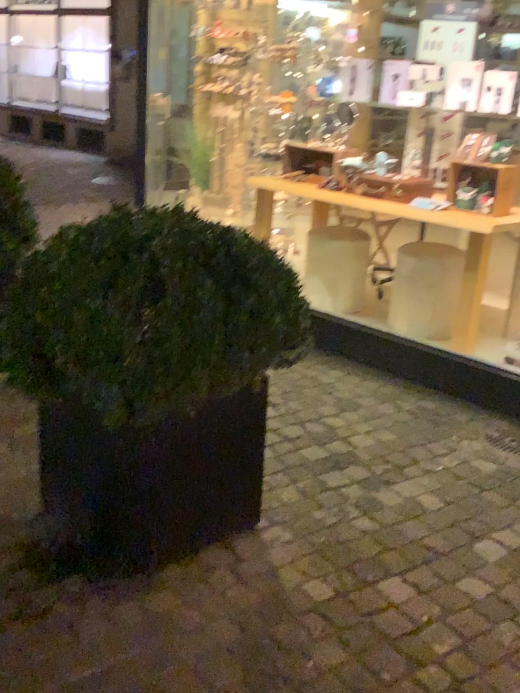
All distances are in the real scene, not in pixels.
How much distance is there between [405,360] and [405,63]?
6.26 feet

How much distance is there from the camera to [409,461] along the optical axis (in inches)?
116

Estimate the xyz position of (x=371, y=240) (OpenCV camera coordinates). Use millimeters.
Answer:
(669, -636, 4707)

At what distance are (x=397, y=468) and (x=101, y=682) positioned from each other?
1.39 metres

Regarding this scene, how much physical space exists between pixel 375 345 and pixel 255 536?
1686mm

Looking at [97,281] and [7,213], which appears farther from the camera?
[7,213]

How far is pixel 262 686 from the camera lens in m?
1.85

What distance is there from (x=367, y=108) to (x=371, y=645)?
11.8ft

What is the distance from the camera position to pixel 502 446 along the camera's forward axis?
10.2ft

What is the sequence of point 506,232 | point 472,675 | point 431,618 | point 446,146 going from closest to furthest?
point 472,675
point 431,618
point 506,232
point 446,146

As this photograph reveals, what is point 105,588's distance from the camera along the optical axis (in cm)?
216

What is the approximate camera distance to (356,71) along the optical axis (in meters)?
4.65

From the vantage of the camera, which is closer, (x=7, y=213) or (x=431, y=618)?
(x=431, y=618)

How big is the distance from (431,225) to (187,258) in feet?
8.57

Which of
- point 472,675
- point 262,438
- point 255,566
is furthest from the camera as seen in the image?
point 262,438

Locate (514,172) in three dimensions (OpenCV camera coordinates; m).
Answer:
(1.31, -0.90, 4.03)

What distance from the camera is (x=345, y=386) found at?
11.8 ft

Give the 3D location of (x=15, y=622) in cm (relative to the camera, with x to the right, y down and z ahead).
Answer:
(-61, 69, 202)

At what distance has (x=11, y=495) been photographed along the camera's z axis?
258 centimetres

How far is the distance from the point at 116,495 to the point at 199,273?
69 cm

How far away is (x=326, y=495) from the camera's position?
2.69 meters

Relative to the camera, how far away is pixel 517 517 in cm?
258

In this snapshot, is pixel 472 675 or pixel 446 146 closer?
pixel 472 675
